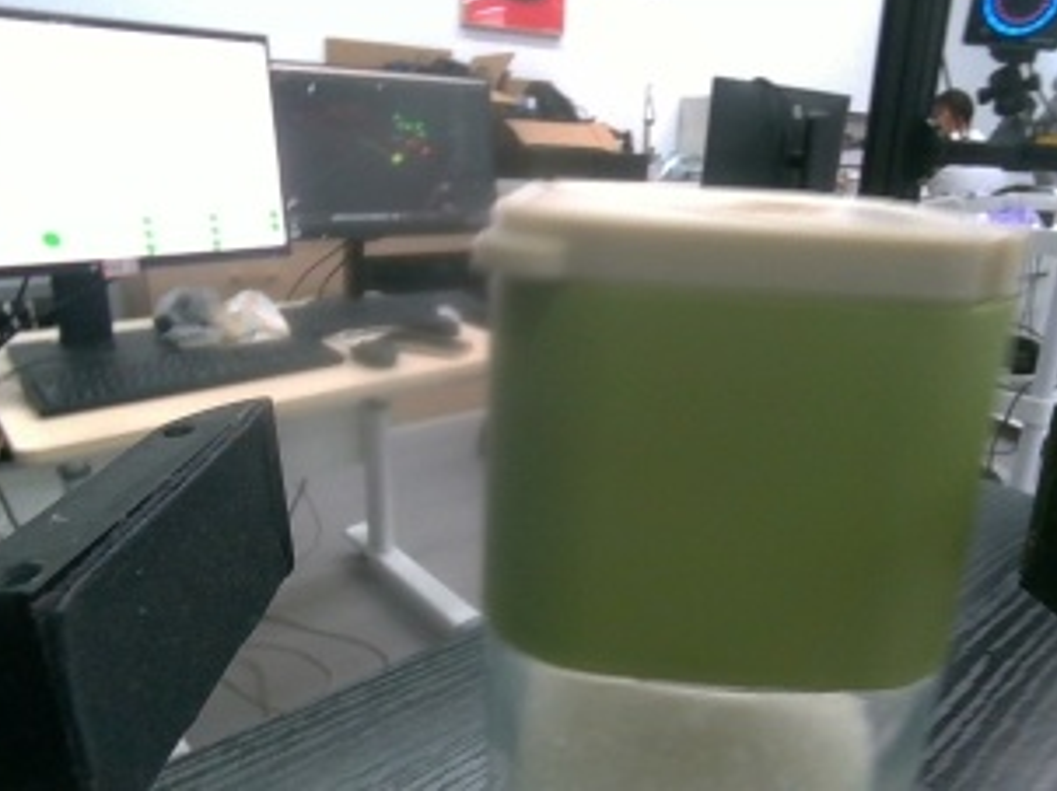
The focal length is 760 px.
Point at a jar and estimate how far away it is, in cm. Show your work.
Location: (733, 477)
Endpoints: (488, 486), (978, 486)
Apparent size = 978 - 488 = 490 px
Physical size ≈ 5.5 cm
Depth = focal length · physical size / apparent size = 760 · 5.5 / 490 = 8.5 cm
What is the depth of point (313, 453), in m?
1.593
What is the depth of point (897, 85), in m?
1.245
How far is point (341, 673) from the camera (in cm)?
160.0
